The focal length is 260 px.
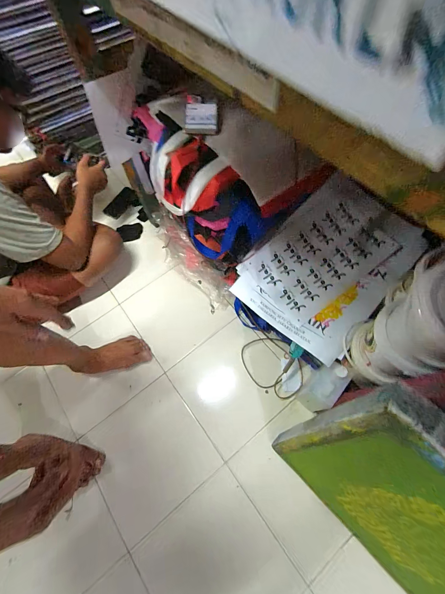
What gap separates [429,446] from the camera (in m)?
0.266

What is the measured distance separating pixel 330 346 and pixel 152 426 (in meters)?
0.587

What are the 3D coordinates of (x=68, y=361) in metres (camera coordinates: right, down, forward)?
(-0.413, 0.173, 0.701)

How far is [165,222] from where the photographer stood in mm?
984

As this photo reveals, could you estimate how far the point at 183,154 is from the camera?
0.576 meters

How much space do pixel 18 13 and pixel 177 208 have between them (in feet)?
2.935

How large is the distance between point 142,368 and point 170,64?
0.823 meters

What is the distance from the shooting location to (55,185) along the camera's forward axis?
1091 millimetres

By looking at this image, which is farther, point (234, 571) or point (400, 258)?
point (234, 571)

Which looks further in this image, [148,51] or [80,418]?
[80,418]

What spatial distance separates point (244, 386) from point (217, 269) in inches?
14.85

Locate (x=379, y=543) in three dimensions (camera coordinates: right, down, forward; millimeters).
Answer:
(307, 482, 513)

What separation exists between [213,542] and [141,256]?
3.638 ft

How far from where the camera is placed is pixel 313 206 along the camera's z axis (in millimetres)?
669

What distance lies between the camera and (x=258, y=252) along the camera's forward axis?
2.170 feet

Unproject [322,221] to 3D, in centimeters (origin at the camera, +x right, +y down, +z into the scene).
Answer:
(25.8, -19.3, 67.3)

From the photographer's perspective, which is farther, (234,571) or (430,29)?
(234,571)

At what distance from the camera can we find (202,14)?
12.0 centimetres

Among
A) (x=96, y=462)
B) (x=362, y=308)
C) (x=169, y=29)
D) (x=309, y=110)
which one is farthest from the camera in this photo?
(x=96, y=462)

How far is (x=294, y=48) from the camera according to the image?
0.095 metres

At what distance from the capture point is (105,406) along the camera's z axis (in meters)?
0.794

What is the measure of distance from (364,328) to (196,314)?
20.81 inches

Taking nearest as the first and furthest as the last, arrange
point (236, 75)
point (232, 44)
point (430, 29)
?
point (430, 29) → point (232, 44) → point (236, 75)
